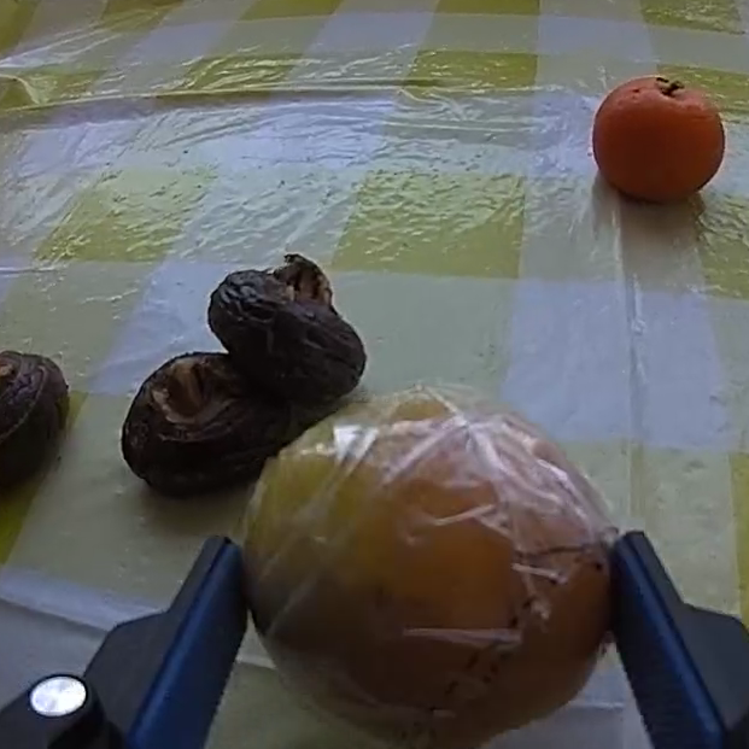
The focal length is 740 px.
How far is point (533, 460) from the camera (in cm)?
11.7
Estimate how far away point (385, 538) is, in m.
0.105
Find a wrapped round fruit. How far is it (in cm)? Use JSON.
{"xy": [428, 571], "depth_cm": 10.3}
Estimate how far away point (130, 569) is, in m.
0.157
